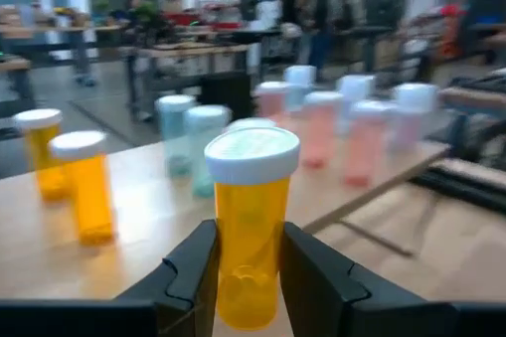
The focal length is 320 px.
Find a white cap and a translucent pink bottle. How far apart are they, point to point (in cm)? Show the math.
White cap: pixel (252, 154), depth ≈ 8.4 cm
Translucent pink bottle: pixel (322, 102), depth ≈ 25.9 cm
Difference across the image ≈ 9.2 cm
Depth difference = 25.9 - 8.4 = 17.5 cm
Distance = √(difference across the image² + depth difference²) = √(9.2² + 17.5²) = 19.8 cm
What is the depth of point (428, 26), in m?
4.400
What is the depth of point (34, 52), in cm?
372.1
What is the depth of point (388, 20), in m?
4.492
